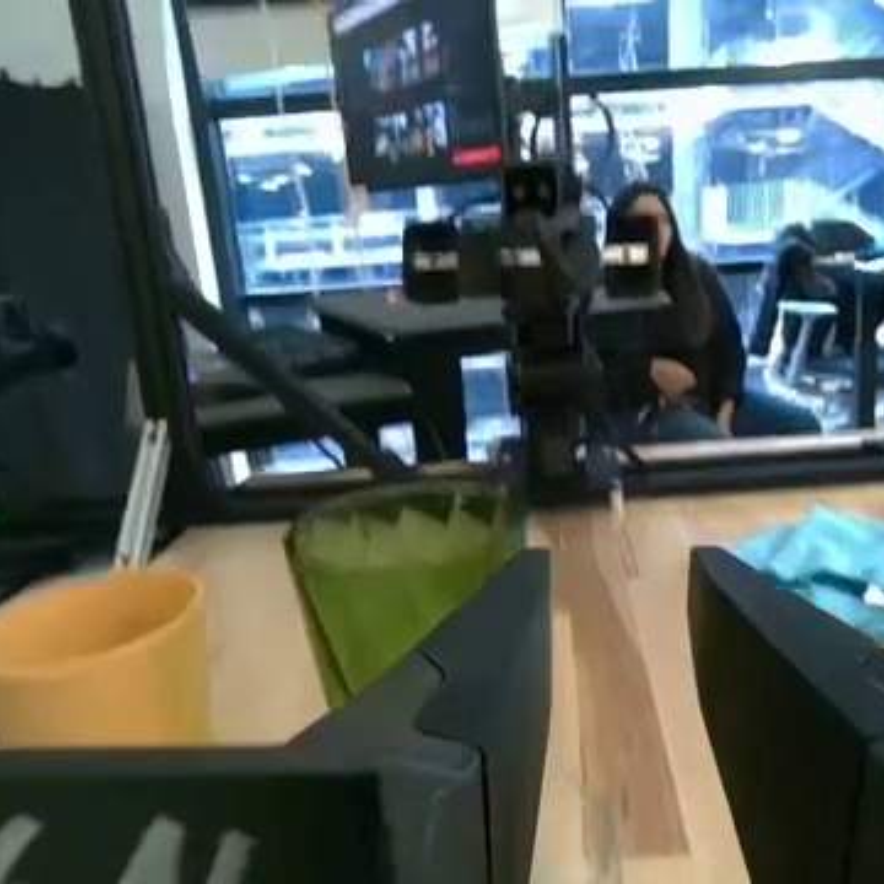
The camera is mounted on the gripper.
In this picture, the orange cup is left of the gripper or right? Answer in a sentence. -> I'd say left.
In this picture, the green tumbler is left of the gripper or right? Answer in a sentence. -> I'd say left.
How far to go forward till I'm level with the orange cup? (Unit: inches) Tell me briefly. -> 5.4 in ahead.
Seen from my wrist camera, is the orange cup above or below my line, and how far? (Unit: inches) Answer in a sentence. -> You need 5.0 in down.
